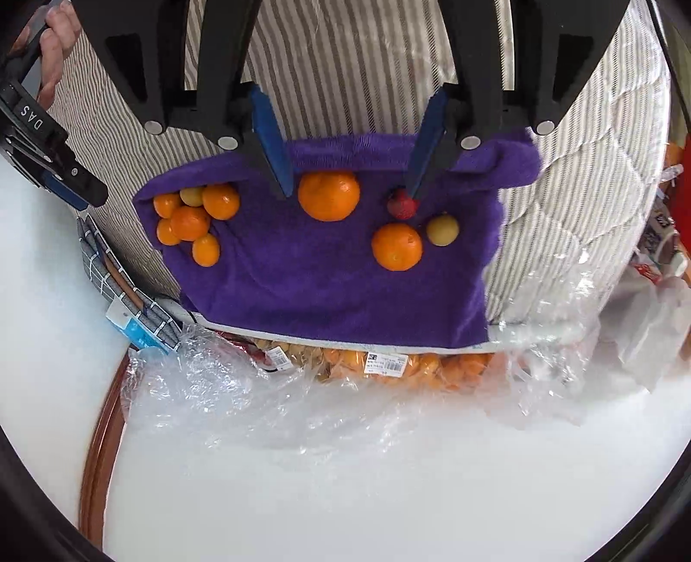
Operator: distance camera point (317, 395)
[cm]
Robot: 37.4
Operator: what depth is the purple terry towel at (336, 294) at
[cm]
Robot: 28.4
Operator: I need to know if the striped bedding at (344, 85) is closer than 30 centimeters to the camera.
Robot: Yes.
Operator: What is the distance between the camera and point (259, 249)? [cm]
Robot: 25.9
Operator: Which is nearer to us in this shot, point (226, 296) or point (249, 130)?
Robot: point (249, 130)
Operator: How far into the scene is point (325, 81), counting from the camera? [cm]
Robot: 15.0
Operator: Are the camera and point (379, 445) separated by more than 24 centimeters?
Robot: Yes.
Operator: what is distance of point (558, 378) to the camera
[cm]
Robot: 21.6
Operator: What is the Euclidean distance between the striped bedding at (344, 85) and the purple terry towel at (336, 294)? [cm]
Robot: 20.3
